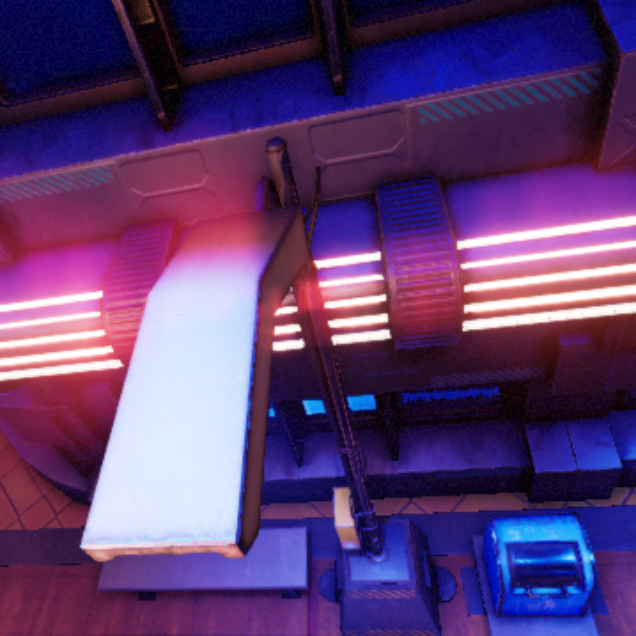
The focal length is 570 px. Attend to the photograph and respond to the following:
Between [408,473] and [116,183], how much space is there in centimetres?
485

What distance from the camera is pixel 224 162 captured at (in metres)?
3.72

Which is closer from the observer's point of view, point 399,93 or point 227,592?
point 399,93

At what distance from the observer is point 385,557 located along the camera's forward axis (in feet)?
19.4

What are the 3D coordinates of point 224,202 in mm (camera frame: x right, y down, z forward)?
(-683, -823, 3962)

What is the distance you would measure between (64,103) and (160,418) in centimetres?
358

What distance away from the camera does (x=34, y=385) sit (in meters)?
5.09

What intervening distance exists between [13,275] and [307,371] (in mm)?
2716

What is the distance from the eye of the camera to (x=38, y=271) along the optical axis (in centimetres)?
406

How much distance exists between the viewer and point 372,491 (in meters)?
7.30

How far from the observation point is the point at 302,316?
128 inches

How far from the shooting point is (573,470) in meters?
6.58

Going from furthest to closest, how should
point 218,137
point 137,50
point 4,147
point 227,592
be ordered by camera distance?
point 227,592
point 4,147
point 218,137
point 137,50

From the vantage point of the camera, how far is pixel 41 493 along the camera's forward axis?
323 inches

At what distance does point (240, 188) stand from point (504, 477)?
4.94 metres

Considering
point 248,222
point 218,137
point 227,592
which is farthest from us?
point 227,592

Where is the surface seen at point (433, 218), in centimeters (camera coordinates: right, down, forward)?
(68, -61, 354)

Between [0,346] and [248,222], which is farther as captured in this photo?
[0,346]

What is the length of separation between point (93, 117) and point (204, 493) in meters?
3.60

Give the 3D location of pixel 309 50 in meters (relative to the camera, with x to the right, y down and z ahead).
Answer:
(-0.07, -1.77, 3.72)

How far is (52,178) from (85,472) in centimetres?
494

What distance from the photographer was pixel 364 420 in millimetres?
7170

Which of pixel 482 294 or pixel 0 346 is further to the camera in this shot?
pixel 0 346
